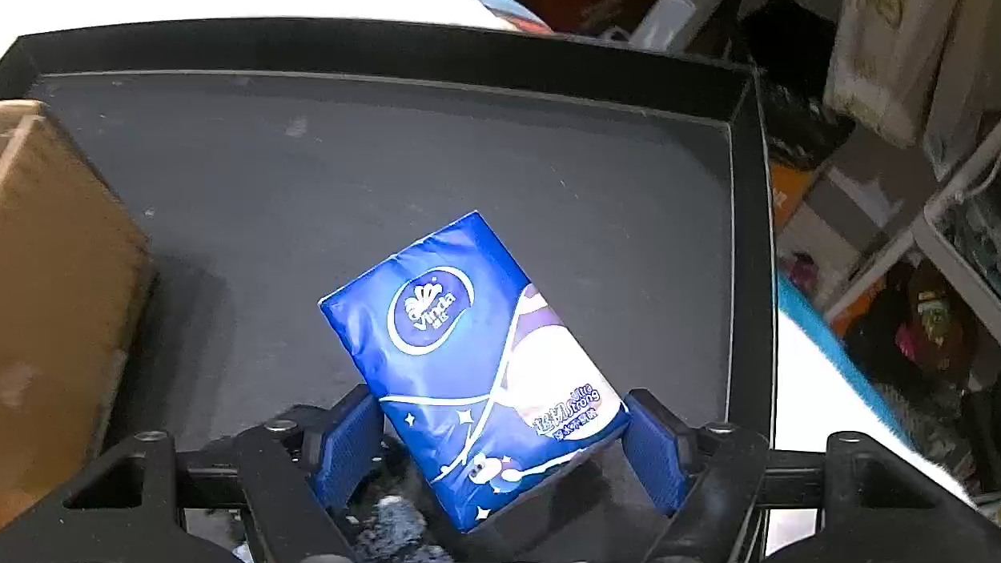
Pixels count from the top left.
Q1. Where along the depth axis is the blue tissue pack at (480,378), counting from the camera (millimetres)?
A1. 124 millimetres

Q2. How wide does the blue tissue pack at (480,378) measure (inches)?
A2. 1.7 inches

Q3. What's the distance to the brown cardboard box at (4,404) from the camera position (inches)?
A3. 4.7 inches

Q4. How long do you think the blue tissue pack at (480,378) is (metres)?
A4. 0.060 metres

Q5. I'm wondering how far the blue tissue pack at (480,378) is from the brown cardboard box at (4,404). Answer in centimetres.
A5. 13.6 centimetres

